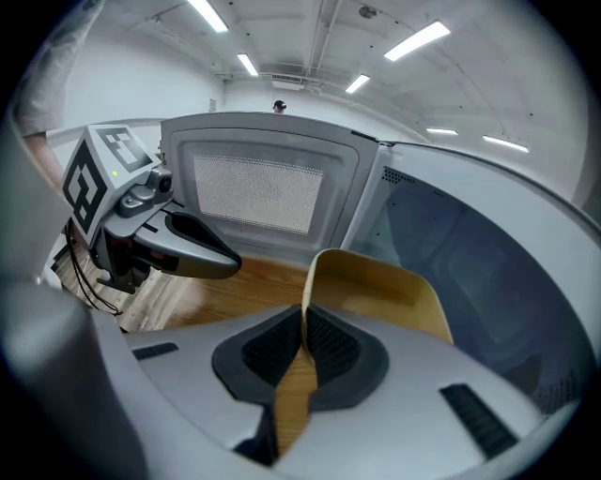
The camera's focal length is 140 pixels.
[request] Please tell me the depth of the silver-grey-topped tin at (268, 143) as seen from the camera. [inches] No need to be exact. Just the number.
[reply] no silver-grey-topped tin visible
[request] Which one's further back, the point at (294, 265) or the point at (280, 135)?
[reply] point at (294, 265)
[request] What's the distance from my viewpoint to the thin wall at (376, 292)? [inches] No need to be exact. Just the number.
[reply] 6
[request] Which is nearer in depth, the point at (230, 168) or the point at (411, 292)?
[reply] point at (411, 292)
